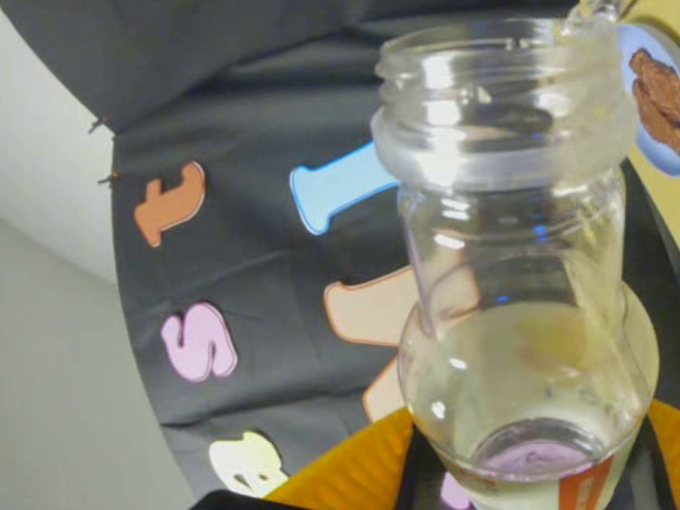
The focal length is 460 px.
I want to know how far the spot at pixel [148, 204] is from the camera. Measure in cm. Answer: 135.5 cm.
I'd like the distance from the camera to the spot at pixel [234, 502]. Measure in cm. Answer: 9.0 cm.
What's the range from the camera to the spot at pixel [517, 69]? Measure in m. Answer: 0.059 m.
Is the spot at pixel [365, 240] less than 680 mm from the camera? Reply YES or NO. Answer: NO.
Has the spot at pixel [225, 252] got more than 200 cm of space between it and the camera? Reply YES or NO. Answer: NO.
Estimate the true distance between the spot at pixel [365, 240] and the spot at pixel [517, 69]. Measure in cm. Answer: 87.1 cm.
